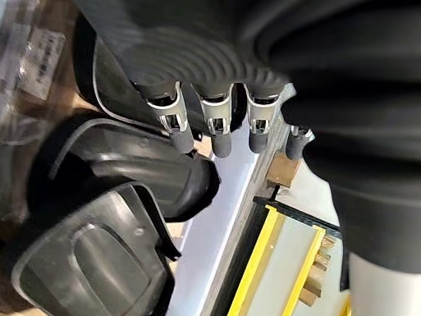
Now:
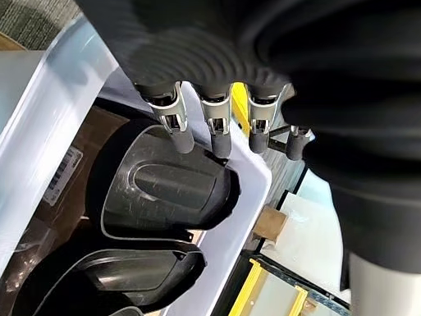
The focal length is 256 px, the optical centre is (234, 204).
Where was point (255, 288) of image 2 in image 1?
[274, 232]
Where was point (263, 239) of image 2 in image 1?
[277, 186]
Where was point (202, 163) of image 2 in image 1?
hidden
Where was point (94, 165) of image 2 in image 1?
[77, 33]
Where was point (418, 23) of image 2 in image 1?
on the gripper
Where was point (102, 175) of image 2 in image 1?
[87, 41]
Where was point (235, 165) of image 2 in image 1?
hidden
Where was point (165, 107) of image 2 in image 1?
on the gripper
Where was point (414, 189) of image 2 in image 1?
on the gripper
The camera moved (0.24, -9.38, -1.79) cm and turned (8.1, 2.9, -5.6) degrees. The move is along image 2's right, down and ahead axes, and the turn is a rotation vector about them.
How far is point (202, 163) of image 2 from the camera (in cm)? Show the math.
Match in image 1: hidden, so can't triangulate
Depth ≈ 39.9 cm
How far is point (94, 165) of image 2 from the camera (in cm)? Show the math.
Match in image 1: (77, 33)
Lens distortion: small
Corrected for the turn = (77, 33) rotated by (-8.1, -2.9, 5.6) degrees = (88, 63)
Disparity in y = 63 - 165 = -102 px
Pixels from centre = 63 - 204 = -141 px
Depth = (focal length · move down - pixels from centre · move ahead) / disparity = (256 · (-9.38) - (-141) · (-1.79)) / (-102) = (-2401.28 - 252.39) / (-102) = -2653.67 / (-102) = 26.0 cm
